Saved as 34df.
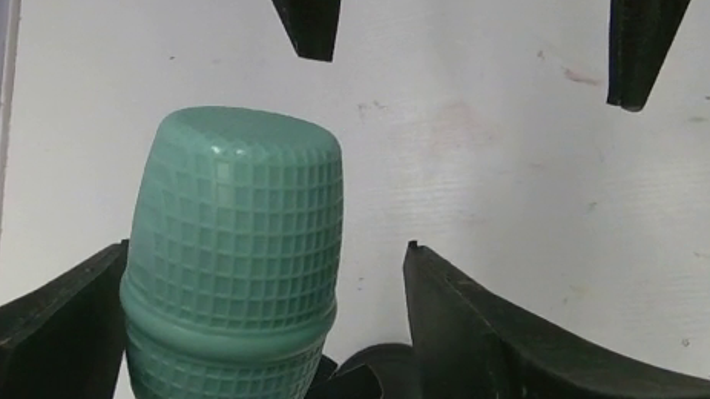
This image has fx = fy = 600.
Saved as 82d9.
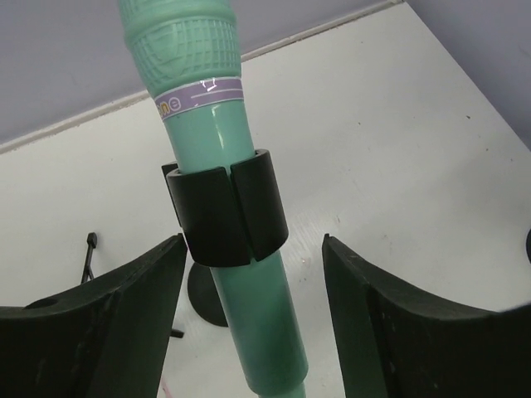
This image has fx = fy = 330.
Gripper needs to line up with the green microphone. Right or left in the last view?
left
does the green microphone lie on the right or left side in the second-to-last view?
left
